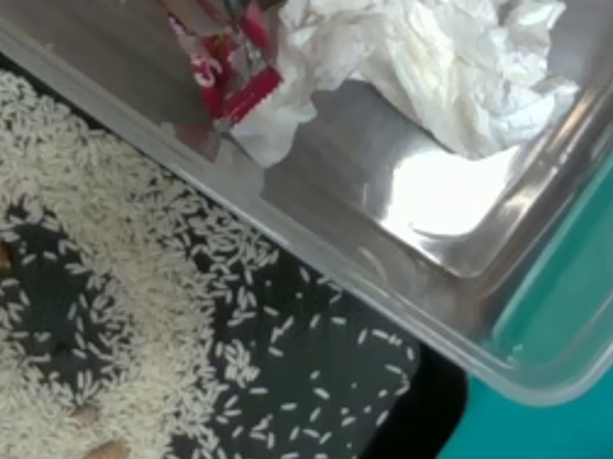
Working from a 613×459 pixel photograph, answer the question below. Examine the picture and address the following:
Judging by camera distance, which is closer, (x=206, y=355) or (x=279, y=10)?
(x=279, y=10)

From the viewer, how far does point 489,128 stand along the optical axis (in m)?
0.278

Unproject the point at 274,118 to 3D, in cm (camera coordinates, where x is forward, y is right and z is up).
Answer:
(27.4, -1.1, 3.9)

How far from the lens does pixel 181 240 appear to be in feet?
1.034

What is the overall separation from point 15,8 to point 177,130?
0.243 feet

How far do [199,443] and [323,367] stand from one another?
59 millimetres

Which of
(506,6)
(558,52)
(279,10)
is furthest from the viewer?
(558,52)

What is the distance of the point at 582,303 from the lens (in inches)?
10.07

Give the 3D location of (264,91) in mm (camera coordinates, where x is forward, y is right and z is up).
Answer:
(268, -14, 47)

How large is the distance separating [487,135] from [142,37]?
0.135 m

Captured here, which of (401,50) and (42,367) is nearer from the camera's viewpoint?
(401,50)

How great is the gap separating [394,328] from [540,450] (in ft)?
0.262

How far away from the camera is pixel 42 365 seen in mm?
322

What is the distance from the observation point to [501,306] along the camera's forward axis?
312 mm

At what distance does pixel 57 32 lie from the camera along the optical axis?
0.285 m

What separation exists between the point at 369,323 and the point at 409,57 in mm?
111

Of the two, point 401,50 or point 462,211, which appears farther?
point 462,211

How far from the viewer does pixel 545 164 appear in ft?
1.011

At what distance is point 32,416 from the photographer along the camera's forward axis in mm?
326

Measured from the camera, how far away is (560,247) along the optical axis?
306mm

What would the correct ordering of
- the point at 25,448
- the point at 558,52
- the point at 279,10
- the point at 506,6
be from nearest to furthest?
the point at 279,10
the point at 506,6
the point at 558,52
the point at 25,448

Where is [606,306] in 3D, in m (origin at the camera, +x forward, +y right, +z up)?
(0.229, 0.087, -0.022)

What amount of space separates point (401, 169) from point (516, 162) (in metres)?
0.045
